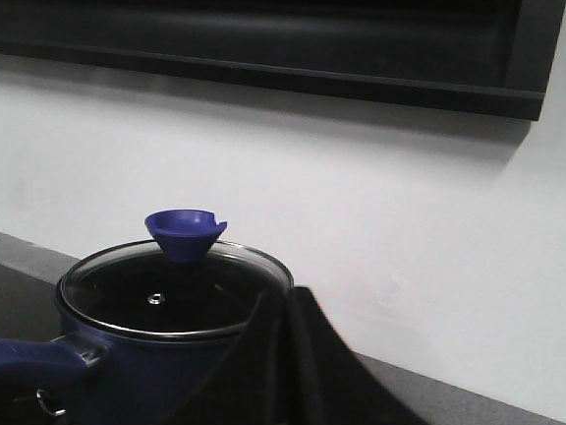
Of the surface at 86,125 and the surface at 317,416, the lower depth value goes to the surface at 317,416.
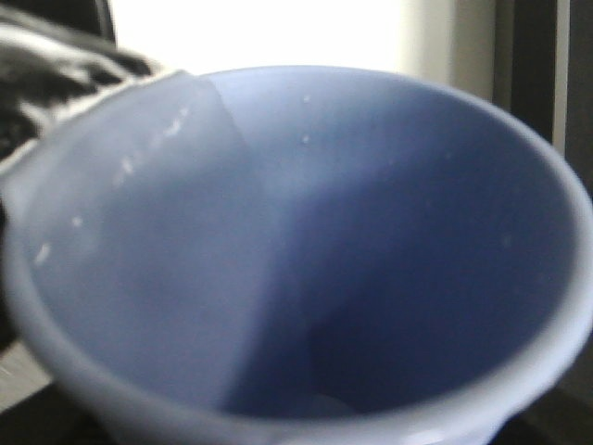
Of the surface at 528,173 and the surface at 539,427, the lower depth value goes to the surface at 539,427.
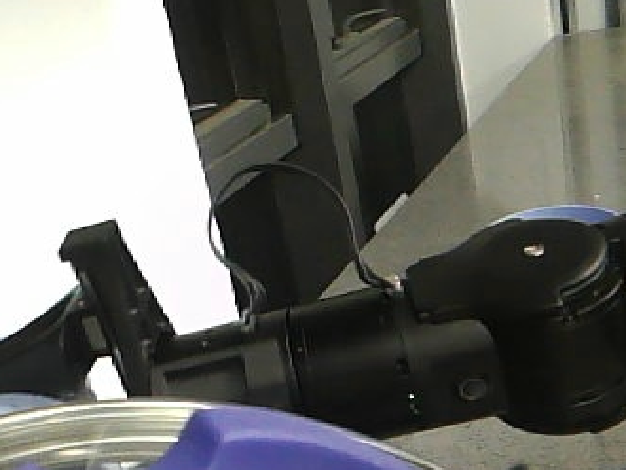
Of the surface at 78,25 and the surface at 535,268, the lower depth value goes to the surface at 535,268.
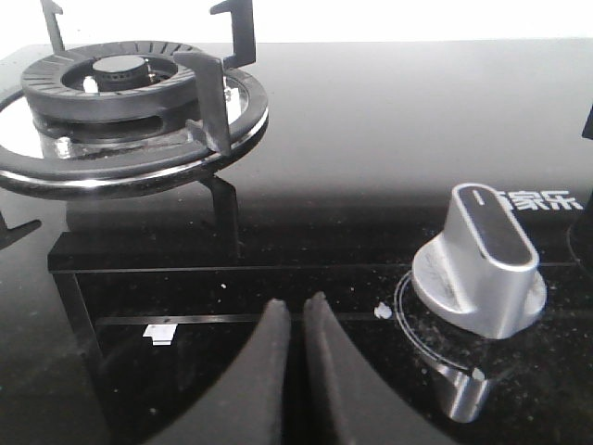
Of the surface at 579,259 and the surface at 541,374, the lower depth value goes to the surface at 541,374.
